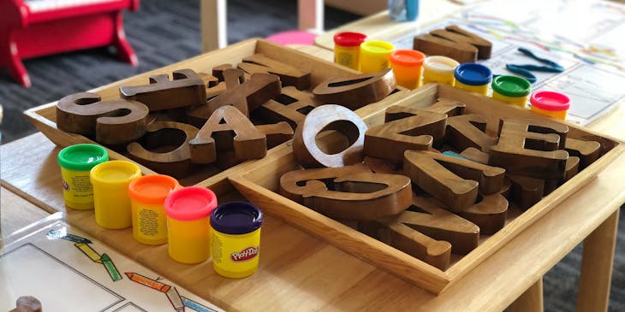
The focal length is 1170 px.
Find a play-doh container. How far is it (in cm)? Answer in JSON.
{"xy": [189, 223], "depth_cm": 141.2}
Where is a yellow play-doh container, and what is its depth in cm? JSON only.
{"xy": [235, 238], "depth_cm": 137.9}
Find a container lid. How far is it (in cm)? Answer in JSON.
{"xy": [236, 218], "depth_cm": 140.6}
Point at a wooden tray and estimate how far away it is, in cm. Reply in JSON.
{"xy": [387, 255], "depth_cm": 139.8}
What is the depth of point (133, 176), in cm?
147.9
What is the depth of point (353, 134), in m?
1.654
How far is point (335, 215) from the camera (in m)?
1.467
